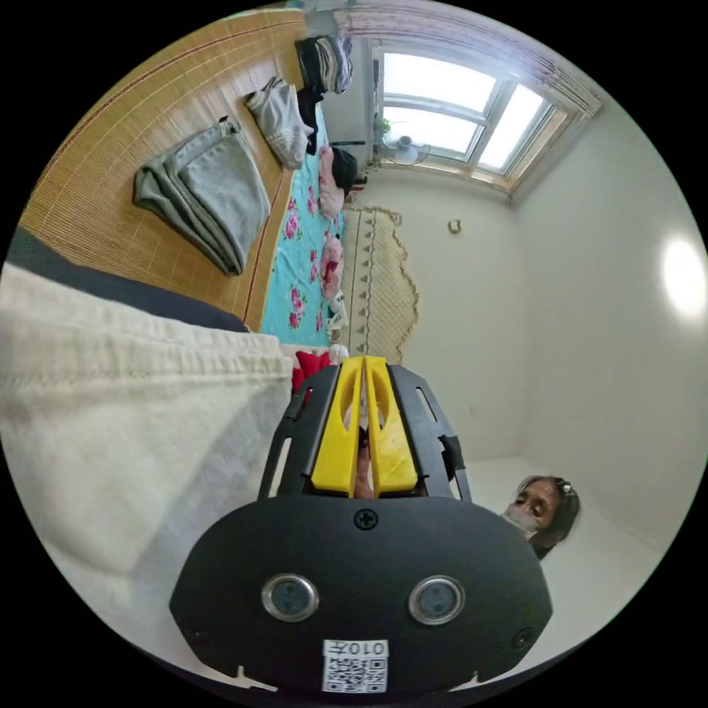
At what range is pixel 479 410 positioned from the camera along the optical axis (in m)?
1.60

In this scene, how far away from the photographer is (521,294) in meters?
1.47

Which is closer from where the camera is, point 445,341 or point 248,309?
point 248,309

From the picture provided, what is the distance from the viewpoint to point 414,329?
1.57m

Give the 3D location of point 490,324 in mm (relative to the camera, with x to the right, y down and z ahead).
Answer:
(1142, -304, 1521)

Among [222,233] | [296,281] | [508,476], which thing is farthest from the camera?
[508,476]

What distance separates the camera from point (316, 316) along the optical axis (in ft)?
3.65

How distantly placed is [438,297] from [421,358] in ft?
1.68

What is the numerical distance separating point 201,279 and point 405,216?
1.78 m

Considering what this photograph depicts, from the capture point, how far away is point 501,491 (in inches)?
44.94

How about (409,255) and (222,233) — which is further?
(409,255)

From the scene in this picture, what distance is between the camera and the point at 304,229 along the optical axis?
789 mm

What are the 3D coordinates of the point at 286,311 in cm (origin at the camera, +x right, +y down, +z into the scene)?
(-26.7, -19.0, 75.9)

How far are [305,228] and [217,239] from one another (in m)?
0.61

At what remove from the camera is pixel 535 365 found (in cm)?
149.8

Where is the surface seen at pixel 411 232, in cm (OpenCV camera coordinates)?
(47.7, -108.3, 151.7)

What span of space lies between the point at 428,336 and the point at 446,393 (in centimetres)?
49.9

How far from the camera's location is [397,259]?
1.47 metres

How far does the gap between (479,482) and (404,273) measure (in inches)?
69.70

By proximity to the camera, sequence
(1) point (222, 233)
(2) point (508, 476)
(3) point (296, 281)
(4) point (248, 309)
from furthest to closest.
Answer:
(2) point (508, 476), (3) point (296, 281), (4) point (248, 309), (1) point (222, 233)

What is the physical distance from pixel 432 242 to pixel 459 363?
104.3 cm

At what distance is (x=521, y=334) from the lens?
149.8cm

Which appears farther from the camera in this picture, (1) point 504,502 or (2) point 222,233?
(1) point 504,502
